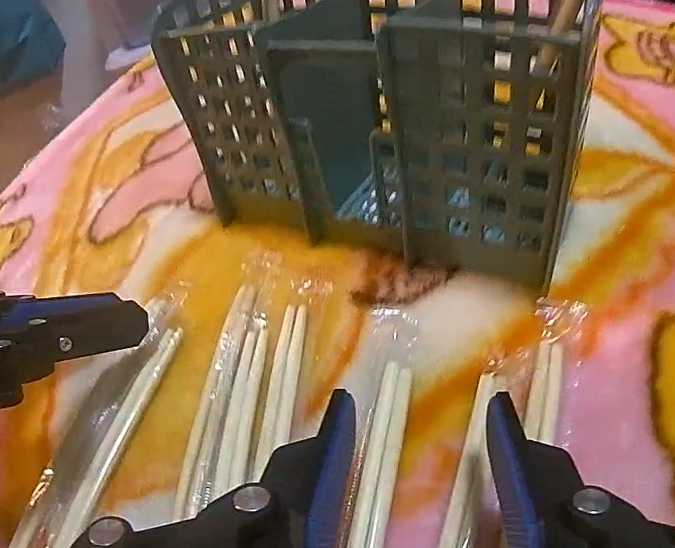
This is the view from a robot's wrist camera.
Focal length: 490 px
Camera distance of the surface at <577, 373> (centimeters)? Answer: 15.8 cm
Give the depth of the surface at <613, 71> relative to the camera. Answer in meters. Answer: 0.300 m
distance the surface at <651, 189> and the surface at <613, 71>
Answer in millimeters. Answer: 148 mm
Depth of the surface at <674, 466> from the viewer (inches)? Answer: 4.9 in
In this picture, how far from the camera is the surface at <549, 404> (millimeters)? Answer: 149 mm
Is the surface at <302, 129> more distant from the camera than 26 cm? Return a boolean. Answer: False
